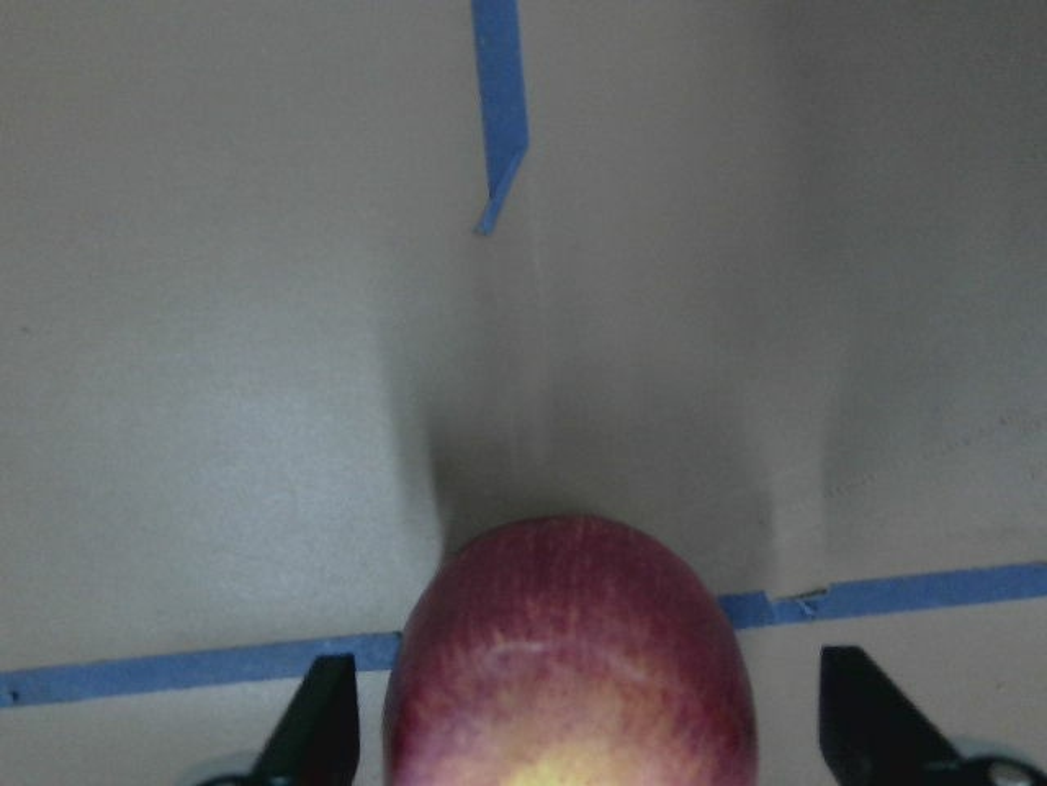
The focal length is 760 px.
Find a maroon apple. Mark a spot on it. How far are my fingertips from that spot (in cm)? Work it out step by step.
Where the fingertips would meet: at (582, 667), depth: about 16.0 cm
Maroon apple: at (568, 659), depth: about 13.1 cm
Forward = object depth - fingertip depth = 13.1 - 16.0 = -2.9 cm
Right of the fingertips: about -0.5 cm
Down from the fingertips: about -1.2 cm
Straight-line distance = sqrt(forward^2 + right^2 + down^2) = sqrt((-2.9)^2 + (-0.5)^2 + (-1.2)^2) = 3.2 cm
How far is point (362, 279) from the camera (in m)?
0.174
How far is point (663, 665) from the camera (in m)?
0.134
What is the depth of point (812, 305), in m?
0.177
